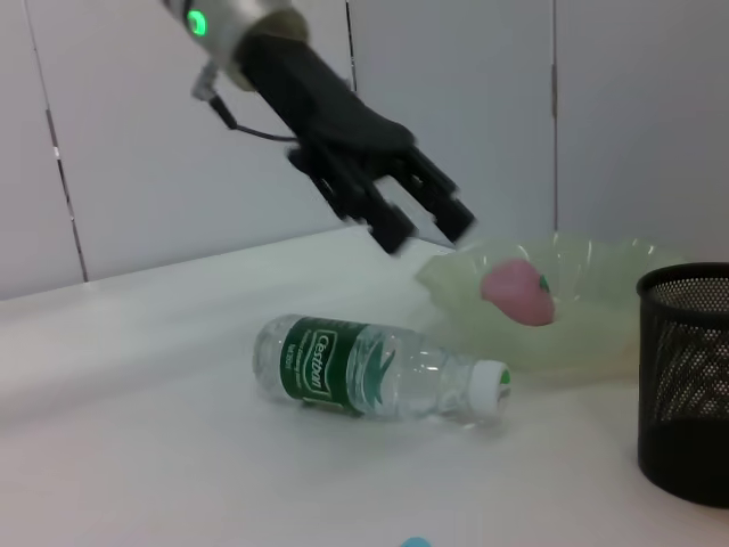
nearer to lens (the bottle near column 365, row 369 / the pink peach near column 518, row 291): The bottle
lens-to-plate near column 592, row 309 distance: 61.7 centimetres
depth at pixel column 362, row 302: 70.0 centimetres
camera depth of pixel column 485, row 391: 41.7 centimetres
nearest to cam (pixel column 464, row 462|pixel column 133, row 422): Pixel column 464, row 462
